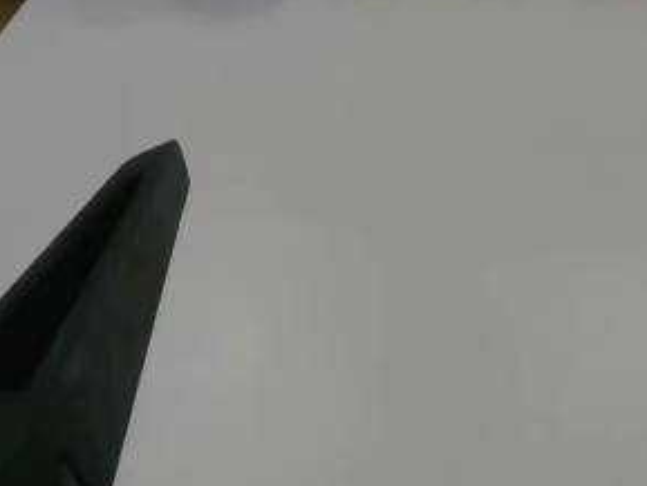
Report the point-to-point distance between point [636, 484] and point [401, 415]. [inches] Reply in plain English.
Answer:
Looks like 3.1 in.
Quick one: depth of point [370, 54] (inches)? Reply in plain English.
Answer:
Somewhere near 15.7 in.
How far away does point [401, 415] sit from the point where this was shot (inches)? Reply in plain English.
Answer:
Roughly 9.7 in from the viewpoint.
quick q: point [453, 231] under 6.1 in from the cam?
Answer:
no
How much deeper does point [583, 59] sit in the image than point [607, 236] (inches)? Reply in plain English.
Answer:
I'd say 3.5 in.
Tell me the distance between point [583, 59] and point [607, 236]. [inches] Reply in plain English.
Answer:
Looks like 5.3 in.
